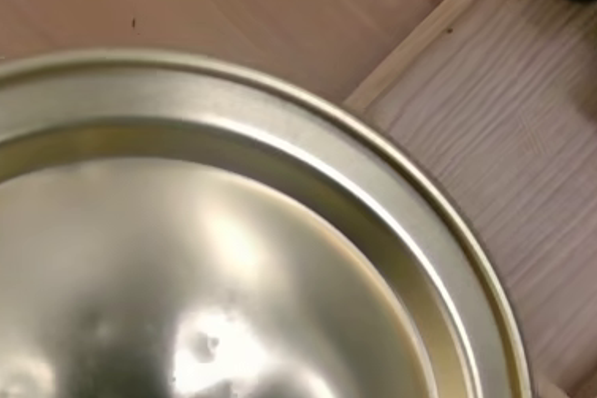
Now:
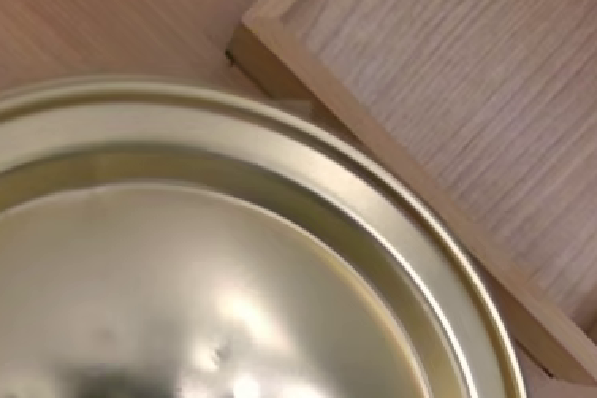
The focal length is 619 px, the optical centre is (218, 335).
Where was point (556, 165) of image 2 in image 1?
[543, 258]
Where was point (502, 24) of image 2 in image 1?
[497, 151]
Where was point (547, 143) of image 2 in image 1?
[535, 241]
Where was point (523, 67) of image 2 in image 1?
[514, 183]
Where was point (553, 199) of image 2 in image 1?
[541, 284]
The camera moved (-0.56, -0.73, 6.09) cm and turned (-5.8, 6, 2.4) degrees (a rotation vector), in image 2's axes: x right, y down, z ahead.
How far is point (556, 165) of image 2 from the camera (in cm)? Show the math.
In image 1: (543, 258)
Lens distortion: small
With the camera's turn undone = (543, 258) rotated by (5.8, -6, -2.4) degrees = (465, 187)
Disparity in x = 465 − 556 = -91 px
Pixels from centre = 465 − 218 = 247 px
Depth = (focal length × move right − pixels from centre × move ahead) / disparity = (619 × (-0.56) − 247 × 6.09) / (-91) = (-346.64 − 1504.23) / (-91) = -1850.87 / (-91) = 20.3 cm
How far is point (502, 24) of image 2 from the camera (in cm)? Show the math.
In image 1: (497, 151)
Lens distortion: small
With the camera's turn undone = (497, 151) rotated by (5.8, -6, -2.4) degrees = (422, 79)
Disparity in x = 422 − 502 = -80 px
Pixels from centre = 422 − 218 = 204 px
Depth = (focal length × move right − pixels from centre × move ahead) / disparity = (619 × (-0.56) − 204 × 6.09) / (-80) = (-346.64 − 1242.36) / (-80) = -1589 / (-80) = 19.9 cm
